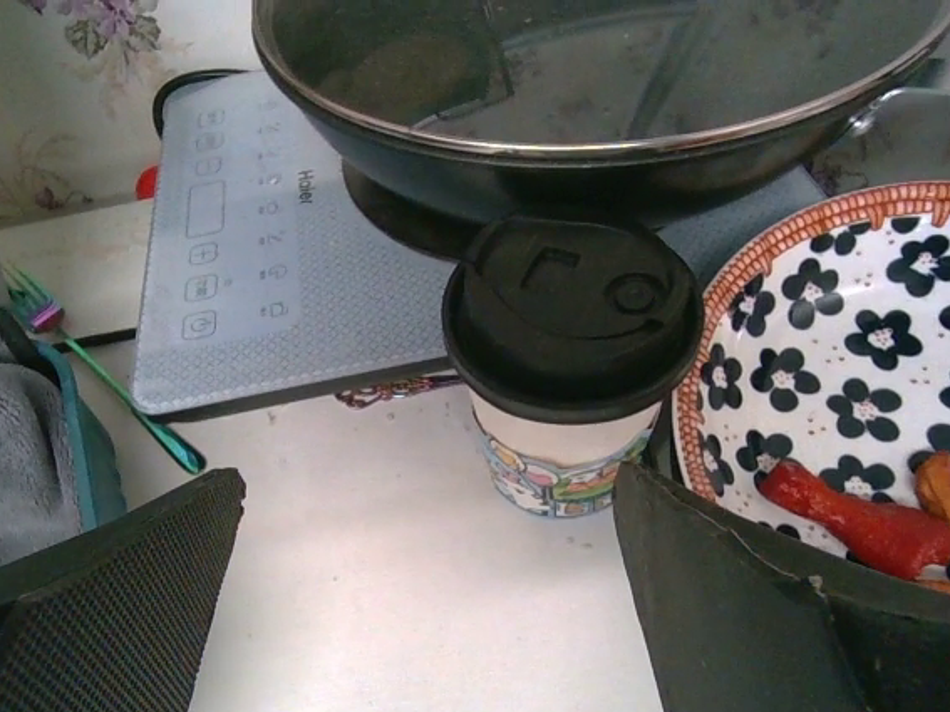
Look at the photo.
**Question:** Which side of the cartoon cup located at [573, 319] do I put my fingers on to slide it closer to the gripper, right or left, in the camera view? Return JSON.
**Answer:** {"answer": "right"}

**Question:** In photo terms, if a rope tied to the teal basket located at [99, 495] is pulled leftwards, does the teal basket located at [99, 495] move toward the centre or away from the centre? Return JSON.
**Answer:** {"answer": "away from the centre"}

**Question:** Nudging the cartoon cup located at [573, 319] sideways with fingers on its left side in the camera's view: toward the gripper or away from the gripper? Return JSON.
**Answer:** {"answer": "away from the gripper"}

